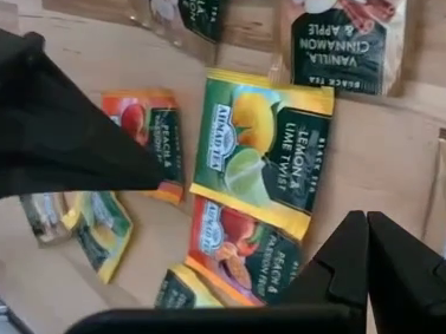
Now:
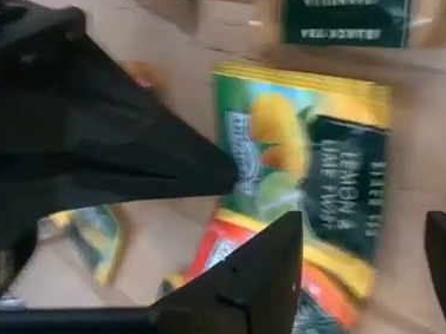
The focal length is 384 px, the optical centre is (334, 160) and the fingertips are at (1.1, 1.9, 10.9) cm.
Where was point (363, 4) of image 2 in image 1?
[352, 66]
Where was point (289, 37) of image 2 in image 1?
[297, 79]
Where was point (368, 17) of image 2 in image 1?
[354, 74]
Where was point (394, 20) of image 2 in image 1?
[371, 78]
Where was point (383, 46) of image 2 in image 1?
[365, 93]
